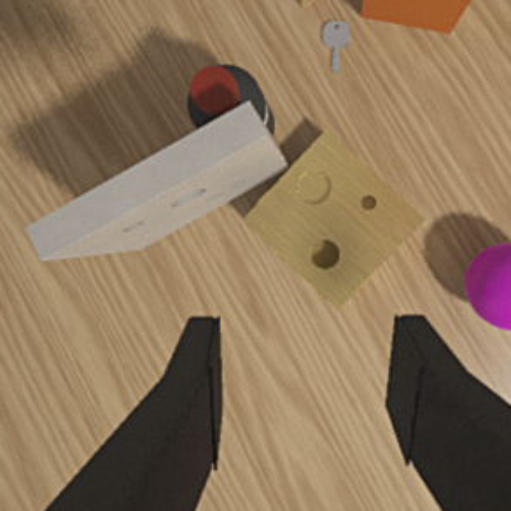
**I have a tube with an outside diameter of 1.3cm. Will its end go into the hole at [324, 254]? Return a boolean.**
True

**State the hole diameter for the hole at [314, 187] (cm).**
~2.8cm.

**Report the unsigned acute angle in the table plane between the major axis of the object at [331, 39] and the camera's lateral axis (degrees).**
~88 degrees.

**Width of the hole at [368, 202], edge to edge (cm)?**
~1.2cm.

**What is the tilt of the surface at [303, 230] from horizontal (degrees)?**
~0 degrees.

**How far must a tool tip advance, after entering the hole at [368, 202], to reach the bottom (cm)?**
~1.7cm.

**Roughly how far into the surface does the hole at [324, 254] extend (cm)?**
~2.0cm.

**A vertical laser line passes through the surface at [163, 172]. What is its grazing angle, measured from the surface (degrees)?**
~90 degrees.

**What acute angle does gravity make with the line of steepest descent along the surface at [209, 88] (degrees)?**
~90 degrees.

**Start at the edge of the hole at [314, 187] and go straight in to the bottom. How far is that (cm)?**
~0.5cm.

